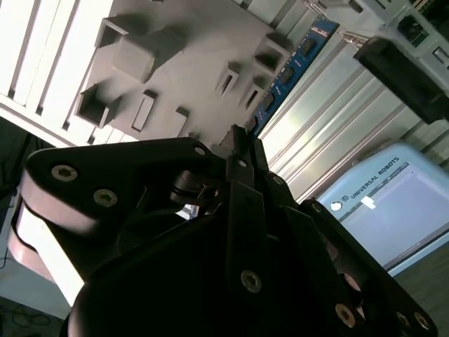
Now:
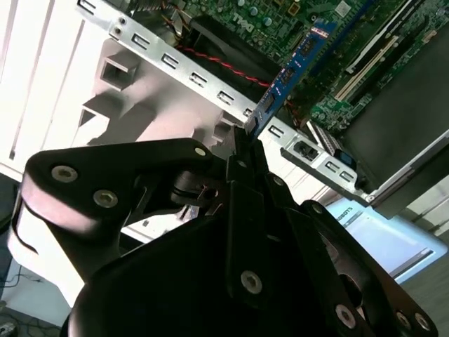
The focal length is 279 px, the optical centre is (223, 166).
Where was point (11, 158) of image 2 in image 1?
[10, 96]
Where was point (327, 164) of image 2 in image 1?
[435, 51]
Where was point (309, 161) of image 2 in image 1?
[412, 46]
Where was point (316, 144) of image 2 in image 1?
[426, 22]
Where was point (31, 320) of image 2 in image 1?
[17, 307]
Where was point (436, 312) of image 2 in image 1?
[427, 300]
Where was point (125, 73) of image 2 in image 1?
out of view
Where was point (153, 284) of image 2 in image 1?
on the gripper
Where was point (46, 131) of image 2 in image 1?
[54, 62]
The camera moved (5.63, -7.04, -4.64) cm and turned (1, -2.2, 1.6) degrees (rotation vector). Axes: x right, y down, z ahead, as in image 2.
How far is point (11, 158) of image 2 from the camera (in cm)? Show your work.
Match in image 1: (10, 96)
Lens distortion: small
Corrected for the turn = (10, 96) rotated by (-1, 2.2, -1.6) degrees = (26, 109)
Parallax in y = 109 - 158 = -49 px
Pixels from centre = 109 - 166 = -57 px
Depth = (focal length * move down - pixels from centre * move ahead) / parallax = (279 * (-7.04) - (-57) * (-4.64)) / (-49) = (-1964.16 - 264.48) / (-49) = -2228.64 / (-49) = 45.5 cm
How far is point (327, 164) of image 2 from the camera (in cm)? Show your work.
Match in image 1: (435, 51)
Lens distortion: small
Corrected for the turn = (435, 51) rotated by (-1, 2.2, -1.6) degrees = (447, 47)
Parallax in x = 447 - 327 = 120 px
Pixels from centre = 447 - 223 = 224 px
Depth = (focal length * move right - pixels from centre * move ahead) / parallax = (279 * 5.63 - 224 * (-4.64)) / 120 = (1570.77 - (-1039.36)) / 120 = 2610.13 / 120 = 21.8 cm
